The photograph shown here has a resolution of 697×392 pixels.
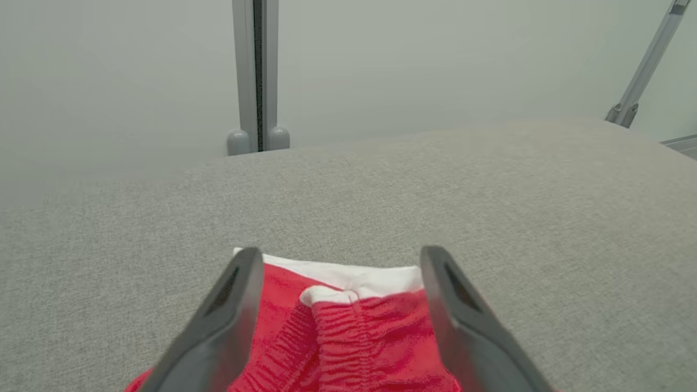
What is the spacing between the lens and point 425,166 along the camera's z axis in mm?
401

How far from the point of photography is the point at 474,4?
0.76 m

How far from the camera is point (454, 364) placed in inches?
3.16

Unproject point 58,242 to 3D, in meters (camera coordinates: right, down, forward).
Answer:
(-0.196, 0.031, 0.266)

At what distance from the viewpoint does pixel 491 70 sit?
872mm

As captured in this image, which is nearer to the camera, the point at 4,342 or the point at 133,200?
the point at 4,342

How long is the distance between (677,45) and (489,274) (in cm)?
119.7

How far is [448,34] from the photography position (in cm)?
77.6

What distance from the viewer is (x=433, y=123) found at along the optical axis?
0.89 meters

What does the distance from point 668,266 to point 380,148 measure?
278 mm

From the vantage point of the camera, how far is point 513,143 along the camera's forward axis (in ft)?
1.57

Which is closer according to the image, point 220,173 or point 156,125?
point 220,173

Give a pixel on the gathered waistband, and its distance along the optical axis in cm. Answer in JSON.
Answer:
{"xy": [352, 374], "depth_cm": 13.1}

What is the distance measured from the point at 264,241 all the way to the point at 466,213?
165 millimetres

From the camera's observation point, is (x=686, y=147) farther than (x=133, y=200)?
Yes

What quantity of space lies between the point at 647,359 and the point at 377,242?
0.599ft

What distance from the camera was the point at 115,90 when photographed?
59.3 cm

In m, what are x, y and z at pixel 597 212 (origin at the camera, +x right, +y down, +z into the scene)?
(0.225, 0.015, 0.353)
